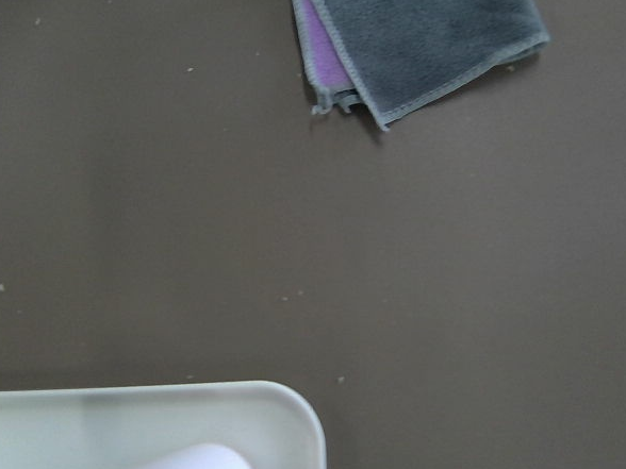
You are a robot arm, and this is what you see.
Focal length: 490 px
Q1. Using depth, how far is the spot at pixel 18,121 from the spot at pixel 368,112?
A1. approximately 8.6 inches

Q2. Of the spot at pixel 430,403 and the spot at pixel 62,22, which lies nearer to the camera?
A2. the spot at pixel 430,403

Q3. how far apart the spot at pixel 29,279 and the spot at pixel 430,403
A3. approximately 9.5 inches

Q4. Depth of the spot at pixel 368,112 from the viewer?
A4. approximately 11.1 inches

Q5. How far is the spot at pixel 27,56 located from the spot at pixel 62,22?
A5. approximately 1.2 inches

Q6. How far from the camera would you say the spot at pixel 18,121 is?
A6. approximately 12.0 inches

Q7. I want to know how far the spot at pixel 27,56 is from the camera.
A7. approximately 12.3 inches

